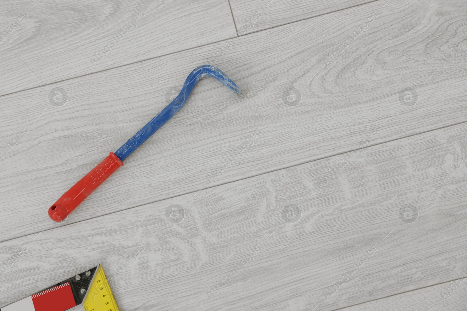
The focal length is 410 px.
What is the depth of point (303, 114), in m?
0.567
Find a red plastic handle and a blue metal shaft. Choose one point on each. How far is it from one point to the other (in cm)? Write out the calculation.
Red plastic handle: pixel (84, 188), depth ~ 53.1 cm
Blue metal shaft: pixel (174, 107), depth ~ 54.5 cm
Difference in the image plane ~ 15.5 cm
Depth difference = 54.5 - 53.1 = 1.4 cm
Distance = sqrt(difference in the image plane**2 + depth difference**2) = sqrt(15.5**2 + 1.4**2) = 15.6 cm
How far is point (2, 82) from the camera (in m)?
0.572
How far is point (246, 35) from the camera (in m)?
0.572
